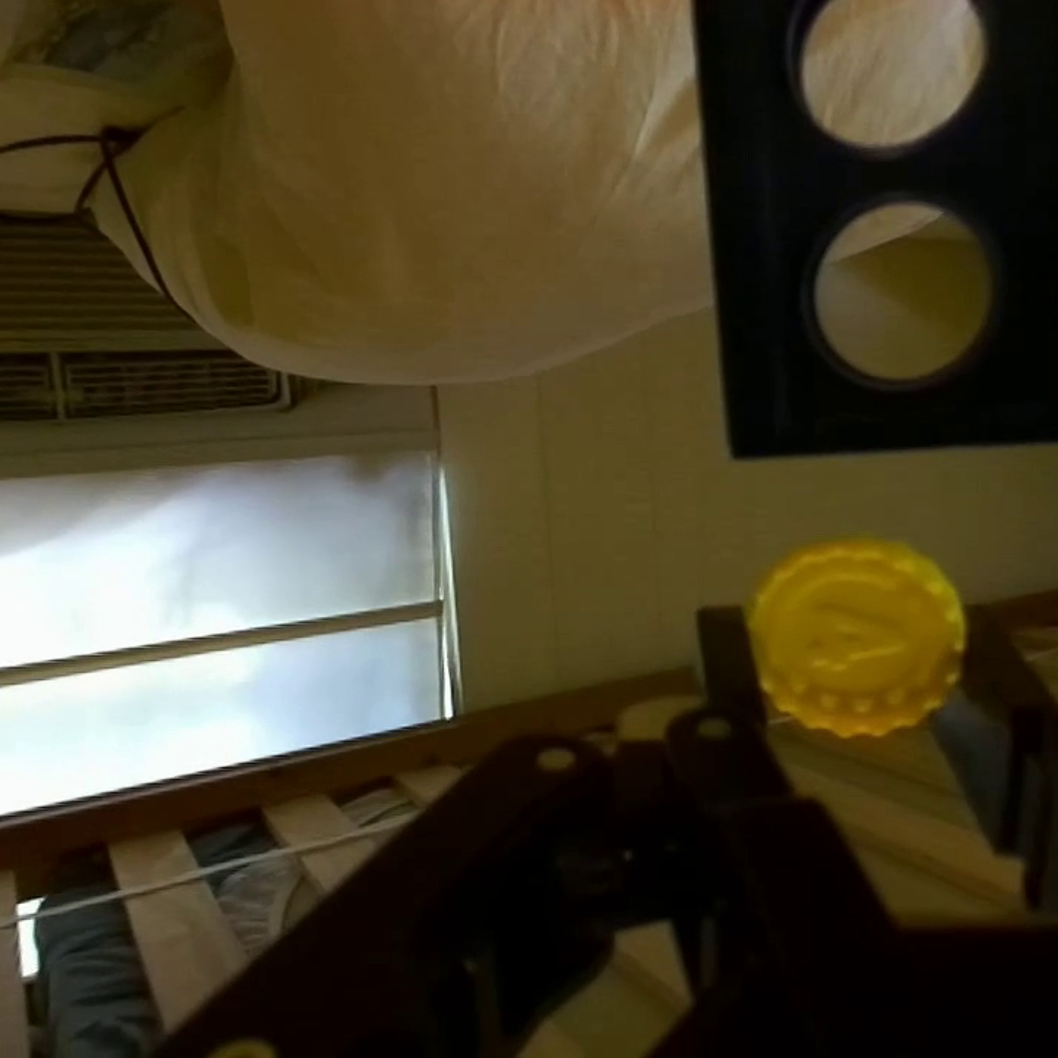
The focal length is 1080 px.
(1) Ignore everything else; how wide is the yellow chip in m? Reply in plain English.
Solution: Measured across, the yellow chip comes to 0.030 meters.
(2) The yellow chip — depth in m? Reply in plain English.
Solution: The depth of the yellow chip is 0.156 meters.
